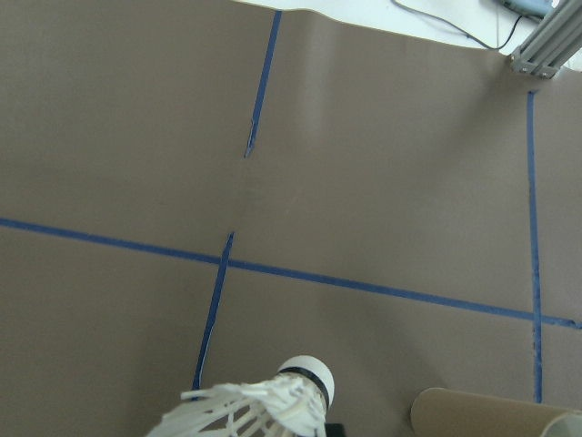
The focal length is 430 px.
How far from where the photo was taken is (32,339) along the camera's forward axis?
19.12 inches

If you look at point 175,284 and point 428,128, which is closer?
point 175,284

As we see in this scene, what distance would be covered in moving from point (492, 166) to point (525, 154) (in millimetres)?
55

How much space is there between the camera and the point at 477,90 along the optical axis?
635mm

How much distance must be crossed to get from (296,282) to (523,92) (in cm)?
45.0

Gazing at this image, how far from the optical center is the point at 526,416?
33.8cm

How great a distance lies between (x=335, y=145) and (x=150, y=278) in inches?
11.73

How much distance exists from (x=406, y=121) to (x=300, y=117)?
0.15 meters

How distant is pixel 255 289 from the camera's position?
521 millimetres

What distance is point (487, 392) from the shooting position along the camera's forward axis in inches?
19.82

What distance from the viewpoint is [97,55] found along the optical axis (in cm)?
60.4

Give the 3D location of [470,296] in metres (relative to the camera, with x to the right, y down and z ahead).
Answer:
(0.227, 0.088, 0.538)

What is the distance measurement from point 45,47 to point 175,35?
181 mm

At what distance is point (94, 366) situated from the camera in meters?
0.48

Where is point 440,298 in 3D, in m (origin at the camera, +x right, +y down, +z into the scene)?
(0.188, 0.089, 0.535)

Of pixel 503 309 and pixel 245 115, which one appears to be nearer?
pixel 503 309

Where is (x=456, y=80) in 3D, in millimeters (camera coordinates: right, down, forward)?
(248, -218, 638)

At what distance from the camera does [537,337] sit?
52.8 cm

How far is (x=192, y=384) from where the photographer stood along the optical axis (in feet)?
1.59

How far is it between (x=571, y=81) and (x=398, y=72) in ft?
0.88

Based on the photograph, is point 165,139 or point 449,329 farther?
point 165,139
